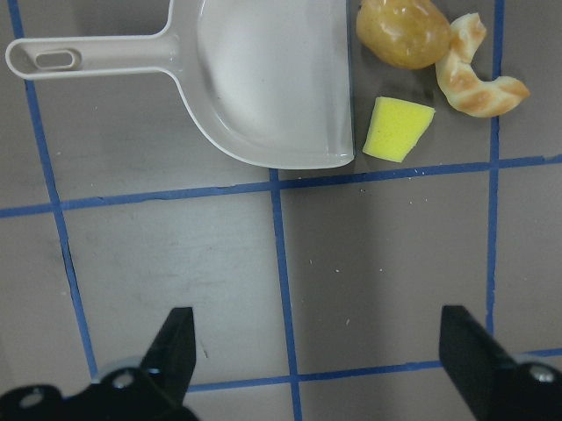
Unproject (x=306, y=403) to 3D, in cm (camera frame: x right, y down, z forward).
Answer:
(2.3, 24.4, 51.4)

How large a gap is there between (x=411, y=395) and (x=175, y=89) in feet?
1.499

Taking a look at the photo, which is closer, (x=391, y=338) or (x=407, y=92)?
(x=407, y=92)

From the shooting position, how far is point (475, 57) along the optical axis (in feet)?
1.395

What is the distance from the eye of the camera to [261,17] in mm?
406

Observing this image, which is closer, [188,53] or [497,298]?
[188,53]

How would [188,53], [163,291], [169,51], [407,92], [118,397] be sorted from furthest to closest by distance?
[163,291]
[407,92]
[188,53]
[169,51]
[118,397]

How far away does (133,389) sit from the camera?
0.094m

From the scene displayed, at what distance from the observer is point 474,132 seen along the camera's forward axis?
441 millimetres

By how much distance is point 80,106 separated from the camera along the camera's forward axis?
424 millimetres

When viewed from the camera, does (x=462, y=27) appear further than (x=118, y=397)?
Yes

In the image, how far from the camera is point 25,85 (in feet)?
1.373

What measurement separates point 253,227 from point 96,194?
0.572 feet

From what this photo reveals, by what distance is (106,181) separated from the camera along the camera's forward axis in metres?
0.443

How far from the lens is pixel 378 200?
455 millimetres

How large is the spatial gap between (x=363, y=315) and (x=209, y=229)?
207mm

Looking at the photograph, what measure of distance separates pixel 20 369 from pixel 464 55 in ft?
2.008

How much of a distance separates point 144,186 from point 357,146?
0.235 meters

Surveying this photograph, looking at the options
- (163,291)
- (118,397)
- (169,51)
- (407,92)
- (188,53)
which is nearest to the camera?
(118,397)

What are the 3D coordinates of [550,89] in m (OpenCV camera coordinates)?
(0.277, -0.126, 0.433)

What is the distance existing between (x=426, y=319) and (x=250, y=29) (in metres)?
0.380

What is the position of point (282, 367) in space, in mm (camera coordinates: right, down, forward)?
(-7, 194, 502)

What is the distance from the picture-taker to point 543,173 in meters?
0.452
